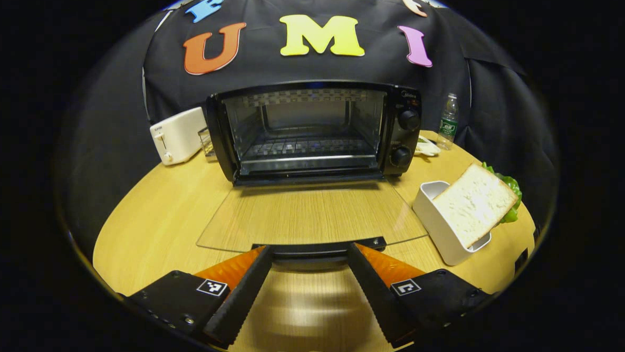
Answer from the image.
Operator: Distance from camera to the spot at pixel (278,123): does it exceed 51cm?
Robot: No.
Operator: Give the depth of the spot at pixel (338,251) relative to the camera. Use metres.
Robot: 0.14m.
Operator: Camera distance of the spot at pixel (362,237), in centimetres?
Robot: 19cm.
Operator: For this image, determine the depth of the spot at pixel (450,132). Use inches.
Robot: 14in.
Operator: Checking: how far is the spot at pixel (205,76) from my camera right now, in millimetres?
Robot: 422mm.
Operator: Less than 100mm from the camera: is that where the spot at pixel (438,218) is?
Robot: No.
